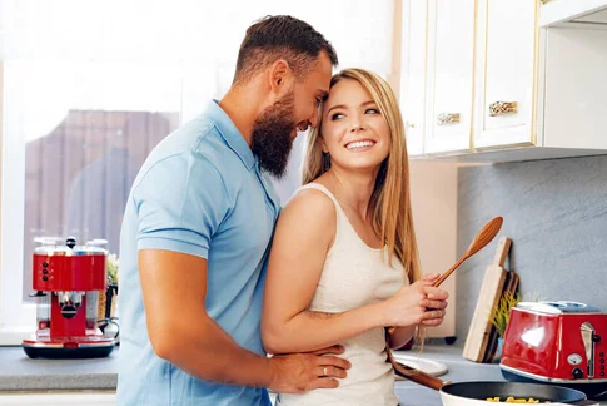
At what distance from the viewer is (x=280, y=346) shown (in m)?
1.84

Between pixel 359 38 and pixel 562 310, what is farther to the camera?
pixel 359 38

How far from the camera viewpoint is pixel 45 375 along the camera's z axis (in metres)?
2.39

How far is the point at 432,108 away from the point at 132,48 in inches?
38.5

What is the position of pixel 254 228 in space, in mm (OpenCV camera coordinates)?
(-90, 48, 1759)

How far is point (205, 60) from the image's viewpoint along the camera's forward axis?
3026 millimetres

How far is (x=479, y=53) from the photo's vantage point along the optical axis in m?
2.36

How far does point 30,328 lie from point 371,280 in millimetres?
1522

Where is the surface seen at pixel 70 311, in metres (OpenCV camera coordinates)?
(-0.67, 0.31, 2.73)

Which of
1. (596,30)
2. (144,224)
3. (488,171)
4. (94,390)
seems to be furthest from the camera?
(488,171)

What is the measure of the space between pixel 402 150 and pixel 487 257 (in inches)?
44.3

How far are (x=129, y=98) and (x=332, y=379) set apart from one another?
5.13ft

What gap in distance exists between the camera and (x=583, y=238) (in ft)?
7.99

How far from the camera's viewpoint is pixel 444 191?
331 centimetres

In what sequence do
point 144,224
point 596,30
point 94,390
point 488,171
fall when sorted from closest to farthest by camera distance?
point 144,224, point 596,30, point 94,390, point 488,171

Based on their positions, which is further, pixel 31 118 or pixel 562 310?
pixel 31 118

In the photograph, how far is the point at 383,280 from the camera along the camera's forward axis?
6.36ft

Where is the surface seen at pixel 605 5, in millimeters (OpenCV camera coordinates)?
(564, -368, 1772)

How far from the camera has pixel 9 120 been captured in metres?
3.07

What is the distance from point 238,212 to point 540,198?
4.06 ft

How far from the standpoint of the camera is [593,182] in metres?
2.39

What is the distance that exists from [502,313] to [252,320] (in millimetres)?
1169
